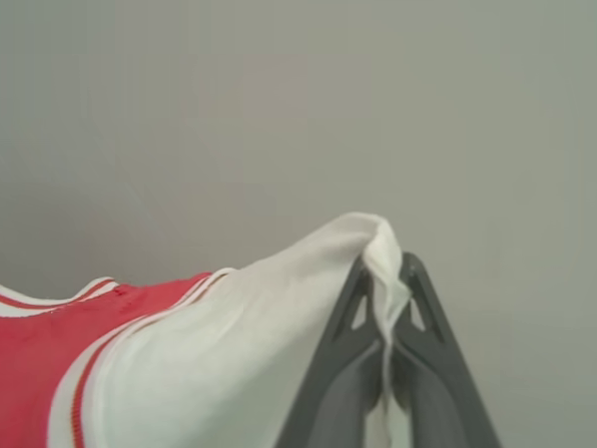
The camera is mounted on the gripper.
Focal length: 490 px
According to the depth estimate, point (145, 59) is 12.5 inches from the camera.
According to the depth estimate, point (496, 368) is 14.3 inches from the camera.
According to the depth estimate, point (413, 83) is 11.0 inches from the camera.
